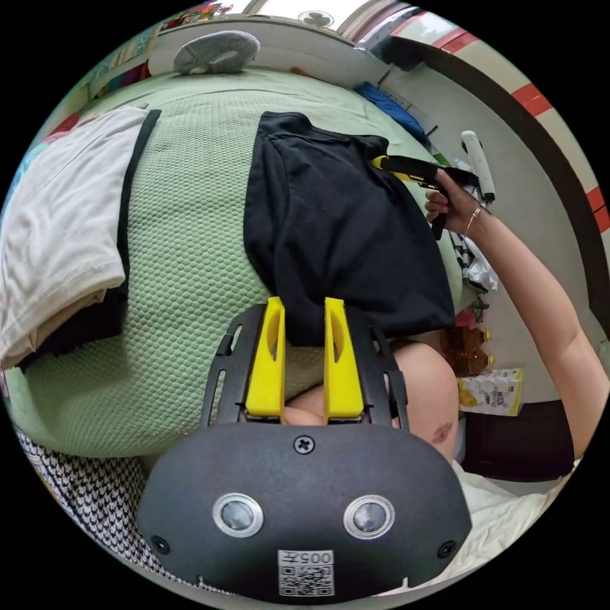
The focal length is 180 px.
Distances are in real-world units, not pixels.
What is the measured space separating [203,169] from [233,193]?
71mm

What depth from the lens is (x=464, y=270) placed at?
1.217ft

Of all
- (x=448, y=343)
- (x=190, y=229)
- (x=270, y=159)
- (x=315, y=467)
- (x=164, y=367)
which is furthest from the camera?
(x=448, y=343)

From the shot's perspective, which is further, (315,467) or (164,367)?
(164,367)

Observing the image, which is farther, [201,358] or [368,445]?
[201,358]

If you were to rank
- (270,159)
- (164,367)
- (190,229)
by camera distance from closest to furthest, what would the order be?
(164,367) < (190,229) < (270,159)

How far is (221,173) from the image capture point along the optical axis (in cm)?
19.7

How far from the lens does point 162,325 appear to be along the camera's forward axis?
0.159m

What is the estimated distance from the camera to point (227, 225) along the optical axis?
19.5 cm

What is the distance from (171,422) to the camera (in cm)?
14.5

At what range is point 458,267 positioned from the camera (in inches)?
14.75

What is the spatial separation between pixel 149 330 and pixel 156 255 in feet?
0.289

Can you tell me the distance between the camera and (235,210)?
0.200 meters

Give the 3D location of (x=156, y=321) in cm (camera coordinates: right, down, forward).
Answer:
(-16.7, 1.3, 15.7)

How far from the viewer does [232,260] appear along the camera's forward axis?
0.192 meters

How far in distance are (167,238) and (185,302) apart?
0.087 m

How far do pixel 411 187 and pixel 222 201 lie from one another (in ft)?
1.483

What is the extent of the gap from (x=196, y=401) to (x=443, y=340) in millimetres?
1567

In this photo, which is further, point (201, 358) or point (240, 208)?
point (240, 208)

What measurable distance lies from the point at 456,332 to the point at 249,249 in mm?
1480

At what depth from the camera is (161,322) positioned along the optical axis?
15.9 cm

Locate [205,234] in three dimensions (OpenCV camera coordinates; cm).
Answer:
(-12.2, -9.0, 18.6)

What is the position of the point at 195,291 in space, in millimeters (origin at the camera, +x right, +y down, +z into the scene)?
(-123, -20, 175)
